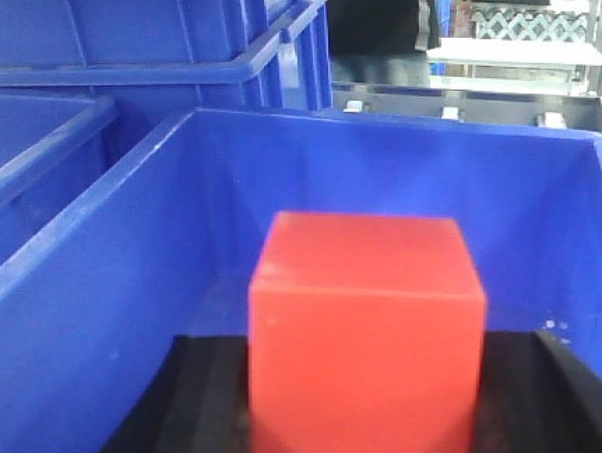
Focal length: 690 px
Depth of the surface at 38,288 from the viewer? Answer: 39.1cm.
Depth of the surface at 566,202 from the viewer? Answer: 54.0cm.
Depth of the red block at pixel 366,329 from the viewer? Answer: 10.5cm.
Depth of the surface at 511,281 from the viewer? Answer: 59.2cm.
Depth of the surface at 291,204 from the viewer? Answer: 60.6cm.
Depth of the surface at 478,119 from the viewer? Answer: 99.6cm.
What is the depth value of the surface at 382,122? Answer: 55.4cm.
